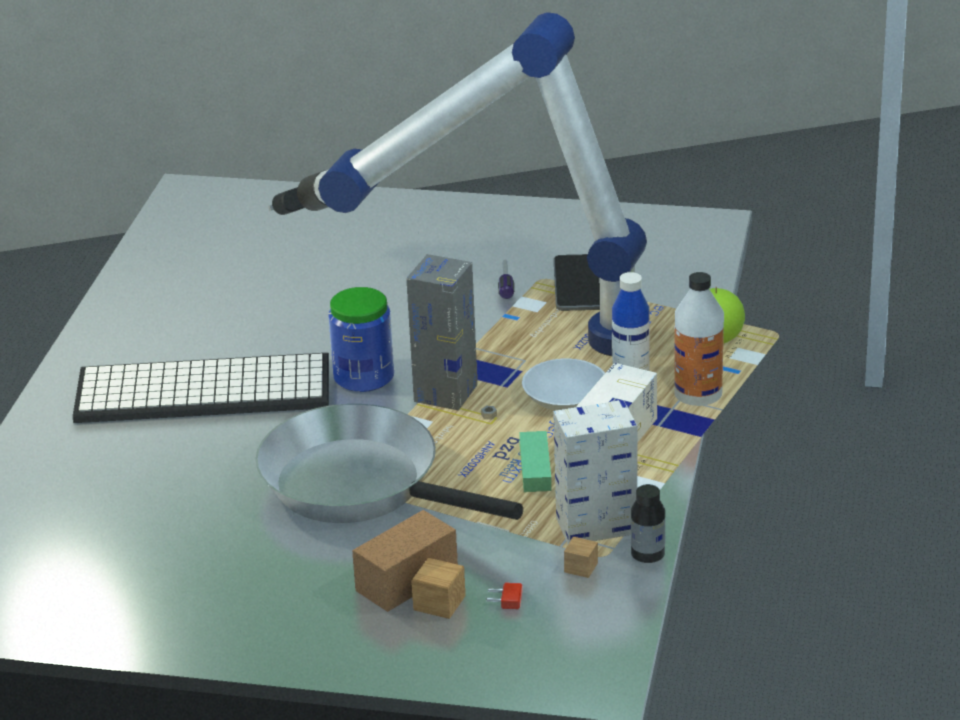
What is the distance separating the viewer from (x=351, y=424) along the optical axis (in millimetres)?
3302

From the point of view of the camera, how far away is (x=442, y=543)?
3.008 m

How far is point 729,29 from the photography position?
575.3cm

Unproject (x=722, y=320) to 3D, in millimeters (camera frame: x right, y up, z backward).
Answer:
(332, 54, -3298)

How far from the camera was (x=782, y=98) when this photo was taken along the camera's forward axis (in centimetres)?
588.9

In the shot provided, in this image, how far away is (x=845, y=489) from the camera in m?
4.656

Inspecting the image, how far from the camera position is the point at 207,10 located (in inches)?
212.39

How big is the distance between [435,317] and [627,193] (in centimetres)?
246.9

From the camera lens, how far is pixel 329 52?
5.523 m

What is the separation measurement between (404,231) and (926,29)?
249.1 cm

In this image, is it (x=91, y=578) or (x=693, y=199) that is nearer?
(x=91, y=578)

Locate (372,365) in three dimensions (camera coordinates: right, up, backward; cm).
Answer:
(-15.1, -0.8, -338.3)

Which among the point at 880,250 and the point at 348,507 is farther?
the point at 880,250

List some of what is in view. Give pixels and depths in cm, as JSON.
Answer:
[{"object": "keyboard", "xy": [202, 387], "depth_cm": 341.0}, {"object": "box", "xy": [595, 470], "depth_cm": 303.3}]

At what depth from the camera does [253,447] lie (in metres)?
3.302

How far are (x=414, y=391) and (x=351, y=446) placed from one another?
0.140 m

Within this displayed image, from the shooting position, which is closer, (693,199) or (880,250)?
(880,250)

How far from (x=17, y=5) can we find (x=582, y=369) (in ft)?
7.690
